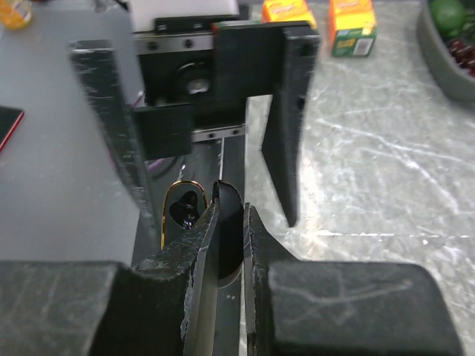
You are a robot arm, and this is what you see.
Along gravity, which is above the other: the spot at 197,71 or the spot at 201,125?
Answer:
the spot at 197,71
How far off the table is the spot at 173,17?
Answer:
approximately 12.1 inches
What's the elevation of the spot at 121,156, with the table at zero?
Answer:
approximately 10.8 inches
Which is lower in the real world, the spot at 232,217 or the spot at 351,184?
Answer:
the spot at 351,184
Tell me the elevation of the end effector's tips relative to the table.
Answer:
approximately 10.8 inches
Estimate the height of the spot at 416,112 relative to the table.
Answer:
approximately 0.0 inches
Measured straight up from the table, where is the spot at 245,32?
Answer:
approximately 11.9 inches
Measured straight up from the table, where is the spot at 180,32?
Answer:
approximately 11.9 inches
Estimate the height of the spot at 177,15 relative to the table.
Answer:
approximately 12.1 inches
